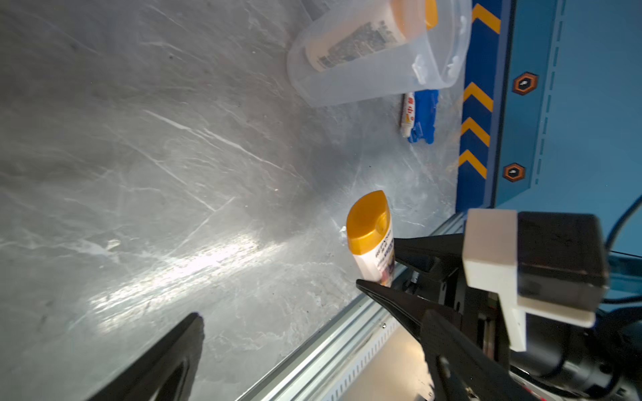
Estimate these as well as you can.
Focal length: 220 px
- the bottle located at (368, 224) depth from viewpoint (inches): 5.9
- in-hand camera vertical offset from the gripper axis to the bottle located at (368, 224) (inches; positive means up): 0.2
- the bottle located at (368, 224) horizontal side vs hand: right
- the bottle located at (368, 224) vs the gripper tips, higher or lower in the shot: higher
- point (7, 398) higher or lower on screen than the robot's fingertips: lower
